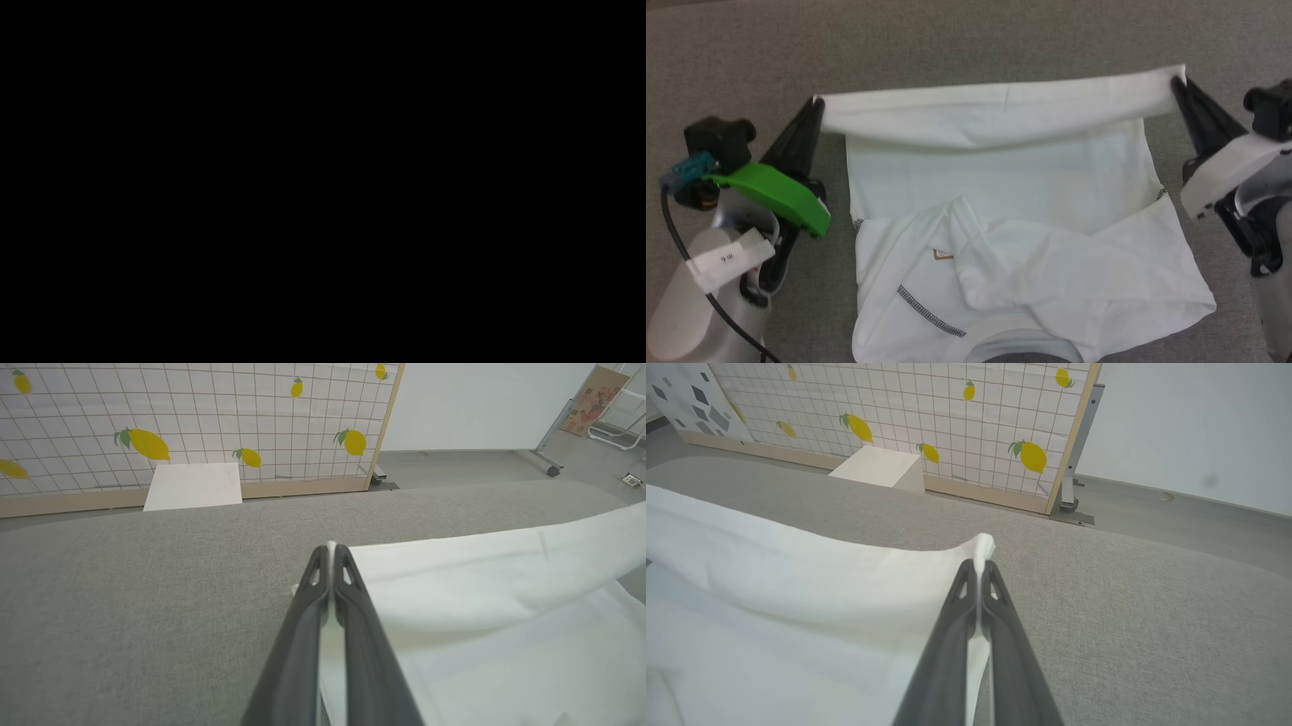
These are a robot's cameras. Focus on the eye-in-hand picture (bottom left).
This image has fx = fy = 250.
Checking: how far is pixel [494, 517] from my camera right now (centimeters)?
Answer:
34 cm
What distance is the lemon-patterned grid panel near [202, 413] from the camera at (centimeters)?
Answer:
63 cm
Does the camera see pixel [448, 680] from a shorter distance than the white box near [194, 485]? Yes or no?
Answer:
Yes
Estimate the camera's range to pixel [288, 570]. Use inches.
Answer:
9 in
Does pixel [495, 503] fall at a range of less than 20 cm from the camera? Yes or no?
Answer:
No
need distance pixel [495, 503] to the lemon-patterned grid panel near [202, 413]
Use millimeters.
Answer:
681 mm
